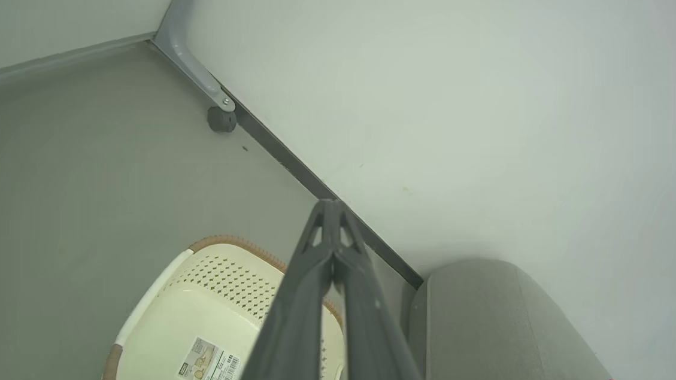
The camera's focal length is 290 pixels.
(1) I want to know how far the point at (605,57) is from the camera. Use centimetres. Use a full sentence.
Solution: The depth of the point at (605,57) is 48.5 cm.
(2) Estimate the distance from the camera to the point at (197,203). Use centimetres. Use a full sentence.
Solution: By my estimate, the point at (197,203) is 55.8 cm from the camera.
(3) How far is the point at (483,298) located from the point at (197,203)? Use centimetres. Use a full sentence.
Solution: As the crow flies, the point at (483,298) to the point at (197,203) is 65.5 cm.
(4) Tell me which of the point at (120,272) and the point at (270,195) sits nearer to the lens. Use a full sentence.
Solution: Looking at the point at (120,272) and the point at (270,195), the camera sits closer to the point at (120,272).
